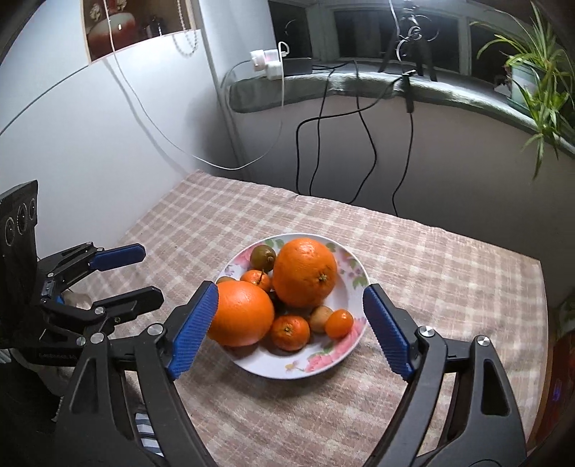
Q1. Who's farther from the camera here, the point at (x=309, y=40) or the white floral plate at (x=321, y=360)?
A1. the point at (x=309, y=40)

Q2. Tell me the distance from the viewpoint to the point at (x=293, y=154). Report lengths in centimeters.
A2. ~52.8 centimeters

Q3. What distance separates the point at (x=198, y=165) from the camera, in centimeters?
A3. ~56.1 centimeters

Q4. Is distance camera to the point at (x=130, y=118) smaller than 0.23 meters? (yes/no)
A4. no

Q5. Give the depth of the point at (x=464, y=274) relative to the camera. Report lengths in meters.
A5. ~0.224 meters

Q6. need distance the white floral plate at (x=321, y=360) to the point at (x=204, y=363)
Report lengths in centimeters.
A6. ~13.4 centimeters

